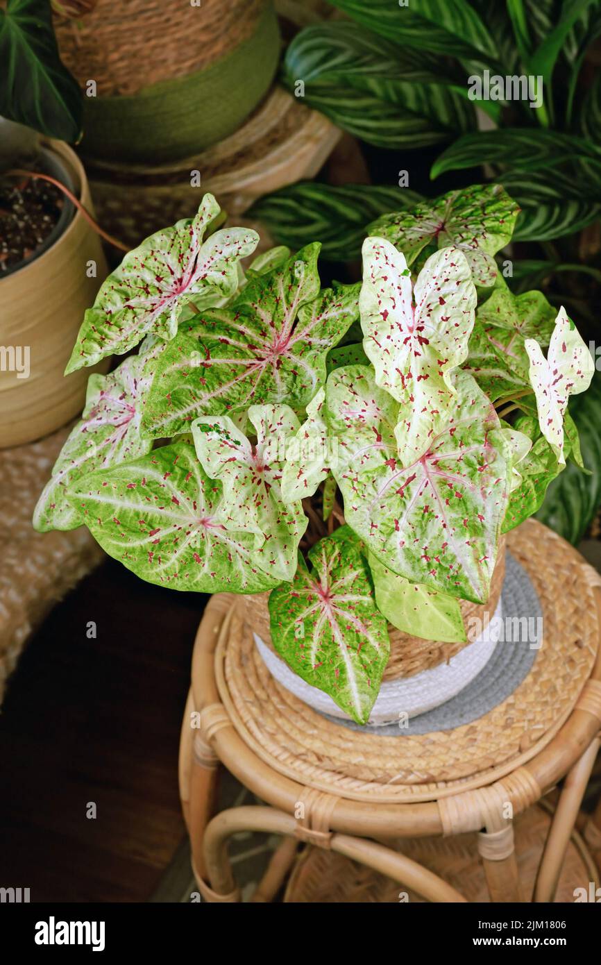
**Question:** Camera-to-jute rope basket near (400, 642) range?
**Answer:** 41.6 inches

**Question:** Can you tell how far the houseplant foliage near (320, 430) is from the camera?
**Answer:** 37.0 inches

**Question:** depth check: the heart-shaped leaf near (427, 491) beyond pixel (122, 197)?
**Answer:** no

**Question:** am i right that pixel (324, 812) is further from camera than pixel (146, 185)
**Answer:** no

